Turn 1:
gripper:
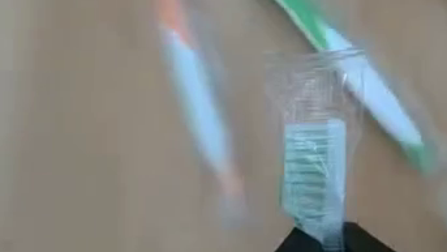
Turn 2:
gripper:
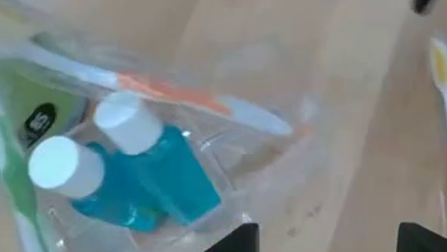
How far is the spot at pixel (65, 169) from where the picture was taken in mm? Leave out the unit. 176
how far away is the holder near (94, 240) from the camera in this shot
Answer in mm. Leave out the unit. 265
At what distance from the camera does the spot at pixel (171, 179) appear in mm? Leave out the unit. 215
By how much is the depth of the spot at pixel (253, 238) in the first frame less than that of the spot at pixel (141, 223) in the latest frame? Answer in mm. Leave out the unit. 80
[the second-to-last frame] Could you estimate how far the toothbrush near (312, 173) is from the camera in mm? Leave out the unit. 101
